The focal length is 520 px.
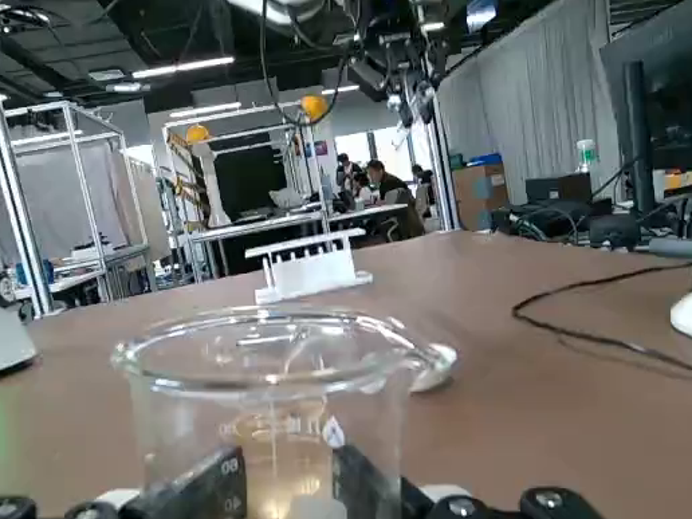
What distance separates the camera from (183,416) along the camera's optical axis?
0.10 m

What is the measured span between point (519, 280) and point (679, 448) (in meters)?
0.47

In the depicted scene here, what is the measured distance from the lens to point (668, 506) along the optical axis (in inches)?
9.82

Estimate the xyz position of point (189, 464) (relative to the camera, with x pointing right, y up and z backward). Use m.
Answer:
(-0.033, -0.044, -0.109)

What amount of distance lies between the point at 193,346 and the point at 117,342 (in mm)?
768

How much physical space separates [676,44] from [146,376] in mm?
1205

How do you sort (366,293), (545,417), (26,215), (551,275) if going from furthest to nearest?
1. (26,215)
2. (366,293)
3. (551,275)
4. (545,417)

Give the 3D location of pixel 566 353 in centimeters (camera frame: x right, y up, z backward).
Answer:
(19.2, -8.2, -45.8)

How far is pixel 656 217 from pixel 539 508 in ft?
3.58

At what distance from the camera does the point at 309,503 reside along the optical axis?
11.3 centimetres

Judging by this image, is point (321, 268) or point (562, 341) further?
point (321, 268)

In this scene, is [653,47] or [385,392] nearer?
[385,392]

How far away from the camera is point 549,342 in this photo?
0.49 meters

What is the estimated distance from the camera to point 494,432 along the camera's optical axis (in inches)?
13.60

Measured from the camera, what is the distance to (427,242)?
1335mm

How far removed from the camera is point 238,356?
15.3 centimetres

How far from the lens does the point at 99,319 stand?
110.1 centimetres

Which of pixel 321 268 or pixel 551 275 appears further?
pixel 321 268

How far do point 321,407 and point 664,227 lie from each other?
106.2 centimetres

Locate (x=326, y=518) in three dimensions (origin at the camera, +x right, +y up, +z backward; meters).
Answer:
(-0.004, -0.058, -0.114)

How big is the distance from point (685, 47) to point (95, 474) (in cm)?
116.8

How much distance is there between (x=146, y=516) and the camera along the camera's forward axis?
102mm

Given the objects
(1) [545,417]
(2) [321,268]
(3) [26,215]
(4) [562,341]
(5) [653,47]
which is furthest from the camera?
(3) [26,215]
